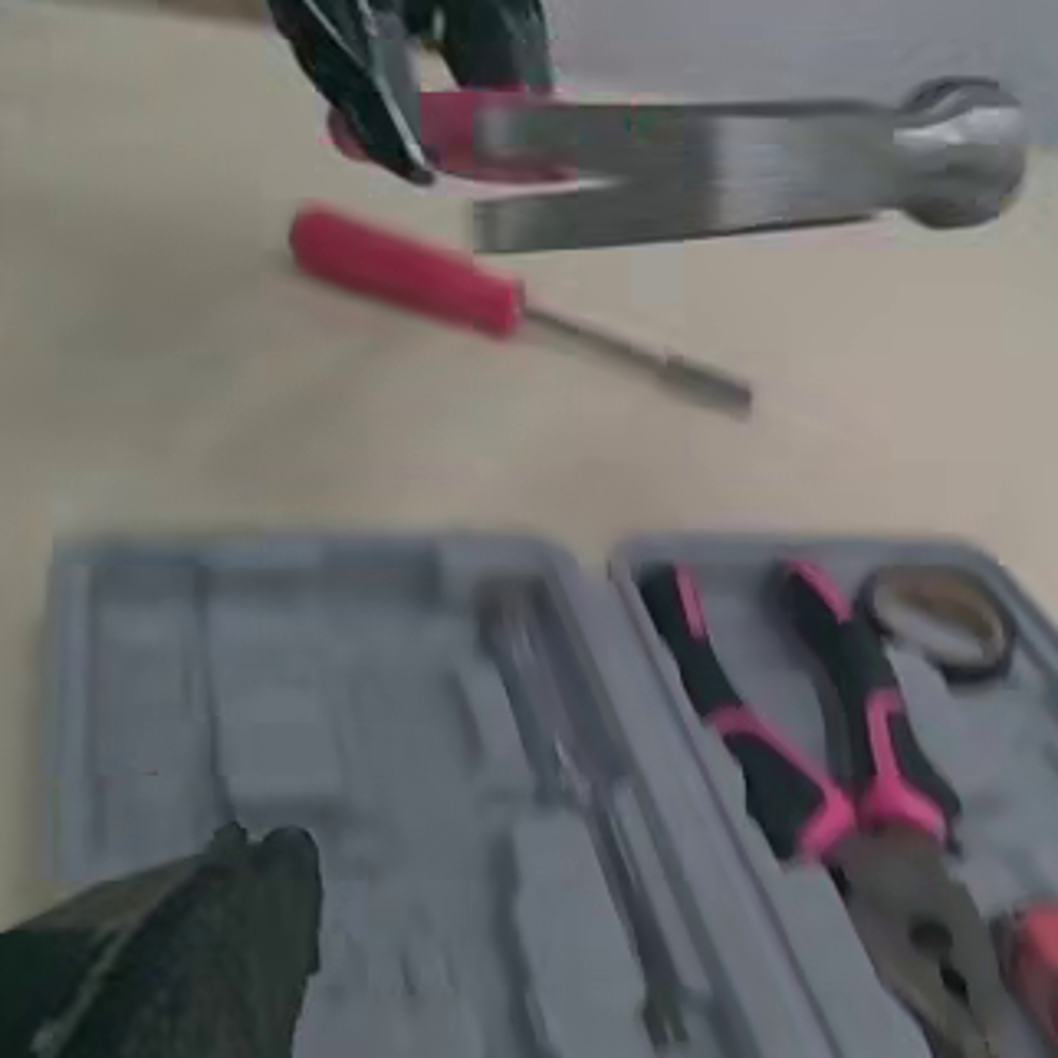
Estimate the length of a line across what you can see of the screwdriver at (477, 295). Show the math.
True size: about 16.9 cm
Endpoints: (290, 233), (751, 387)
Apparent size = sqrt((751 - 290)^2 + (387 - 233)^2) = 486 px
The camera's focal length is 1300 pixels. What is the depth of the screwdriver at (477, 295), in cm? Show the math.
Depth = focal length * true size / apparent size = 1300 * 16.9 / 486 = 45.2 cm
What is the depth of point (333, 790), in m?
0.243
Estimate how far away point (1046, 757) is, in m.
0.319
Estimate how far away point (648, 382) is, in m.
0.450
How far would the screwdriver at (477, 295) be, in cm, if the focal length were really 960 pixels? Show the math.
Depth = focal length * true size / apparent size = 960 * 16.9 / 486 = 33.4 cm
